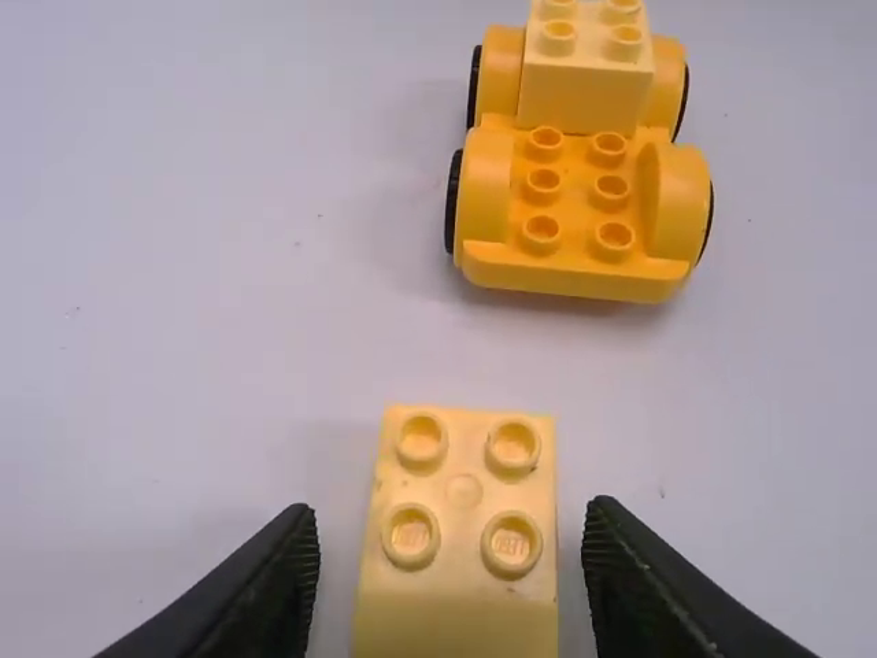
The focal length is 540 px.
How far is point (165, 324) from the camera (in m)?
0.136
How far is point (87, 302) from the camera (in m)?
0.139
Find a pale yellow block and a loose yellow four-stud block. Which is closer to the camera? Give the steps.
Pale yellow block: pixel (583, 85), depth ≈ 13.3 cm
Loose yellow four-stud block: pixel (465, 596), depth ≈ 8.3 cm
Depths: 8.3 < 13.3
Answer: loose yellow four-stud block
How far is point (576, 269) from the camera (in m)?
0.119
